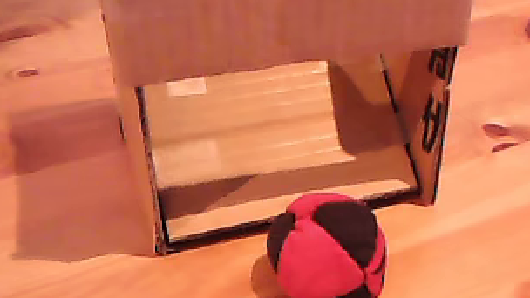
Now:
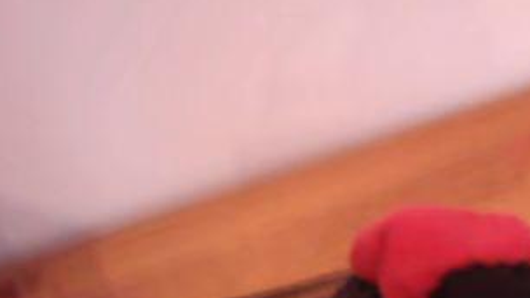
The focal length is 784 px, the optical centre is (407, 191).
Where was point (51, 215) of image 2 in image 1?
out of view
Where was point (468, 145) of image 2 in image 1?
out of view
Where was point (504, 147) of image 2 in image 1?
out of view
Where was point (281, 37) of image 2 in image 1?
out of view
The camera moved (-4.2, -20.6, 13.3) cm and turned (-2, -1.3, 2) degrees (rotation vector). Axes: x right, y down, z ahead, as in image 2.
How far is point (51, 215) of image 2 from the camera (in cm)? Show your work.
In image 1: out of view, so can't triangulate
Estimated depth ≈ 43.6 cm
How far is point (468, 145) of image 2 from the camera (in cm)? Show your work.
In image 1: out of view, so can't triangulate
Estimated depth ≈ 51.2 cm
